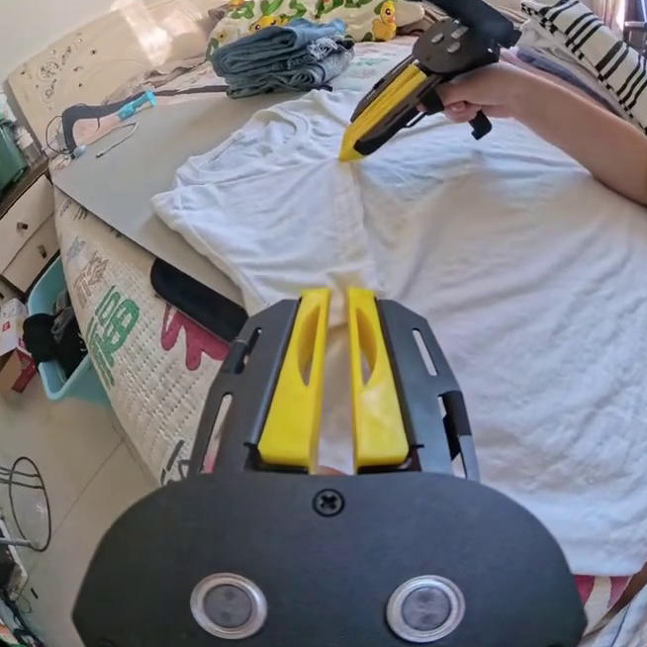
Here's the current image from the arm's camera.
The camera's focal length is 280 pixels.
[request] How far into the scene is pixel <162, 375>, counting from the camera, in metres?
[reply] Around 0.251 metres.
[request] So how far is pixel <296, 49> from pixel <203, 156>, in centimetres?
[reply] Around 39.2 centimetres.
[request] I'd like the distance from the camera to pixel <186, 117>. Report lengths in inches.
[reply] Around 24.6 inches.
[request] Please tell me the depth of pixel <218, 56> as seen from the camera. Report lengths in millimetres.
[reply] Around 493 millimetres.
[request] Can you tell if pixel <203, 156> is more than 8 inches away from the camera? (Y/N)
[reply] Y.
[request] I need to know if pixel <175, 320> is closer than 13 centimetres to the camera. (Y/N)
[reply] N.
